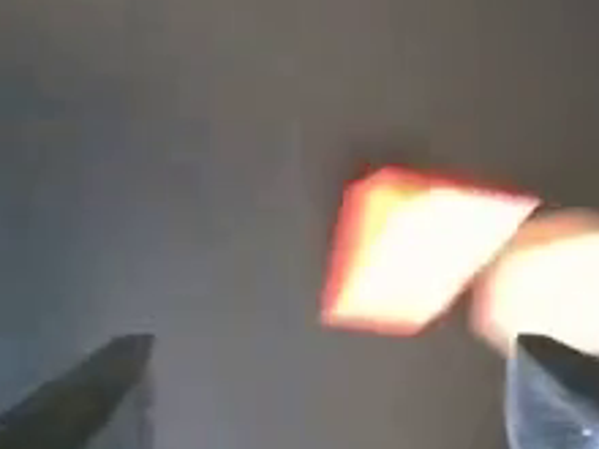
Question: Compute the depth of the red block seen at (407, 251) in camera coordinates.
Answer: 23.9 cm.

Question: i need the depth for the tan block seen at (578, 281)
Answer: 23.4 cm.

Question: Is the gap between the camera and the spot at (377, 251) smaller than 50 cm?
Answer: Yes.

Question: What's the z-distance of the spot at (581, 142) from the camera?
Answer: 26.3 cm.

